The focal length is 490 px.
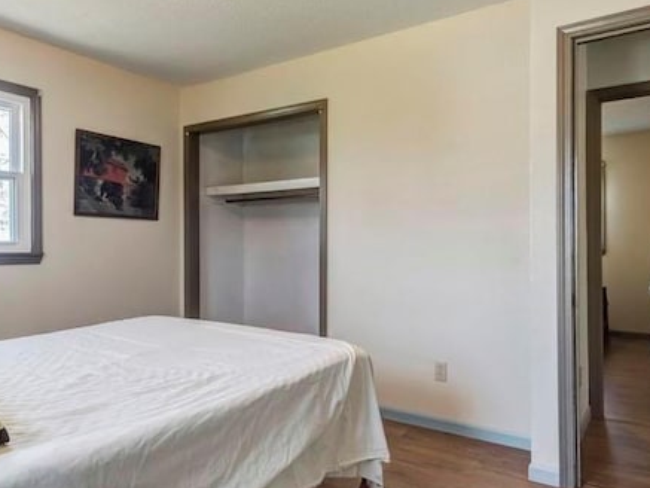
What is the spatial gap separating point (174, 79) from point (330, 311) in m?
2.30

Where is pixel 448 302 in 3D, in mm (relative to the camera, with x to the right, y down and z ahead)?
(732, 355, 3095)

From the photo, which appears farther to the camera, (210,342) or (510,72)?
(510,72)

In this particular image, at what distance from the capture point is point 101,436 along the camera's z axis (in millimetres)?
1042

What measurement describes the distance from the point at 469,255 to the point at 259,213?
2.33 m

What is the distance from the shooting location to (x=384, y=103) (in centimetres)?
329

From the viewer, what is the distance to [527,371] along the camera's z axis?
9.40ft

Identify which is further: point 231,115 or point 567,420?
point 231,115

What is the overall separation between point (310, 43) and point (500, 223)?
5.61 feet

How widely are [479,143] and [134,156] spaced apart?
2.50 meters

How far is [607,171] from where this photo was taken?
6.86m

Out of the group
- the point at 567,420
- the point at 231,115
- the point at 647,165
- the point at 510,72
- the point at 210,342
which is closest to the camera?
the point at 210,342

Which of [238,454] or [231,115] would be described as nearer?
[238,454]

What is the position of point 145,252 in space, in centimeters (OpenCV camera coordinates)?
(-146, 7, 384)

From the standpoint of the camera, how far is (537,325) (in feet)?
8.24

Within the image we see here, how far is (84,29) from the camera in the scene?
290 cm

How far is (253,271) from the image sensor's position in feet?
15.8

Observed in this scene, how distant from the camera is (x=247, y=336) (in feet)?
7.19

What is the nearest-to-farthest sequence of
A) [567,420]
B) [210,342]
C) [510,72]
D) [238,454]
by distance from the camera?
[238,454] < [210,342] < [567,420] < [510,72]

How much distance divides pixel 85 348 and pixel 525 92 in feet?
8.53

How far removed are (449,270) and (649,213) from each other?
484cm

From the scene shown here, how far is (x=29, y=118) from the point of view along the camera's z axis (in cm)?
300

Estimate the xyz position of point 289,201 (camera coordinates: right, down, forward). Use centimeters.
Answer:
(-34, -40, 458)
